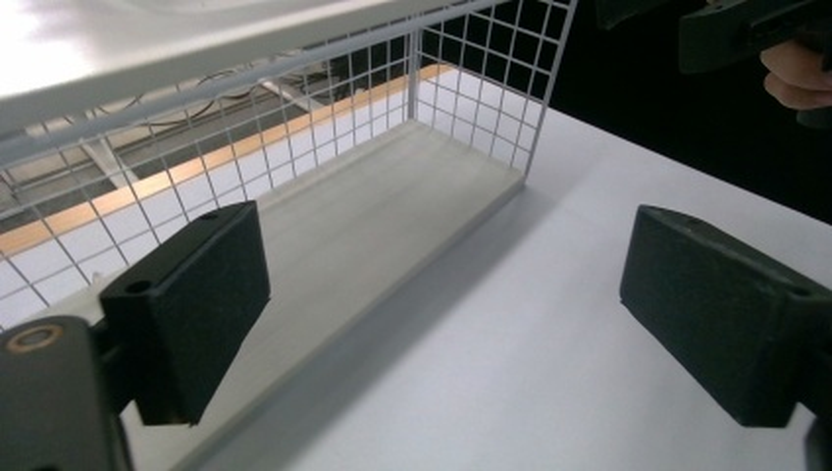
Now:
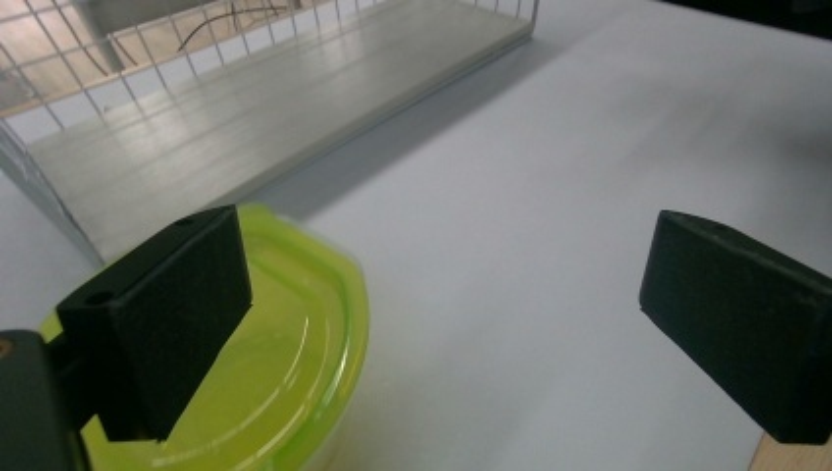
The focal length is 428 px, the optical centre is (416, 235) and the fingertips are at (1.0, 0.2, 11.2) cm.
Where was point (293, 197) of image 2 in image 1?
[306, 403]
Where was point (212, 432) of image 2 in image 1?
out of view
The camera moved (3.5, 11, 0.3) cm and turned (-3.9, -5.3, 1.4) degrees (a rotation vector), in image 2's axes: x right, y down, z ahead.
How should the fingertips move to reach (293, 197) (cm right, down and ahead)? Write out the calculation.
Same point in image 1: (306, 403)
Lens distortion: small
Corrected for the turn = (306, 403) rotated by (3.9, 5.3, -1.4) degrees = (353, 369)
Disparity in y = 369 − 197 = 172 px
Pixels from centre = 369 − 235 = 134 px
Depth = (focal length × move down − pixels from centre × move ahead) ÷ disparity = (428 × 11 − 134 × 0.3) ÷ 172 = (4708 − 40.2) ÷ 172 = 4667.8 ÷ 172 = 27.1 cm
Right of the camera = (x − centre x) × depth ÷ focal length = (293 − 416) × 27.1 ÷ 428 = -7.8 cm
Down from the camera = (y − centre y) × depth ÷ focal length = (197 − 235) × 27.1 ÷ 428 = -2.4 cm
Offset = (right, down, depth) − fingertips = (-7.8, -2.4, 27.1) − (1.0, 0.2, 11.2) = (-8.8, -2.6, 15.9) cm
Between the fingers? no
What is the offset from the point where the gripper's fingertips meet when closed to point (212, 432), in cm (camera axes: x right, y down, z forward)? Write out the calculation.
Same point in image 1: out of view, so can't triangulate
Depth by eye ≈ 16.4 cm
Right of the camera = (x − centre x) × depth ÷ focal length = (212 − 416) × 16.4 ÷ 428 = -7.8 cm
Down from the camera = (y − centre y) × depth ÷ focal length = (432 − 235) × 16.4 ÷ 428 = 7.5 cm
Offset = (right, down, depth) − fingertips = (-7.8, 7.5, 16.4) − (1.0, 0.2, 11.2) = (-8.8, 7.3, 5.2) cm
Between the fingers? no
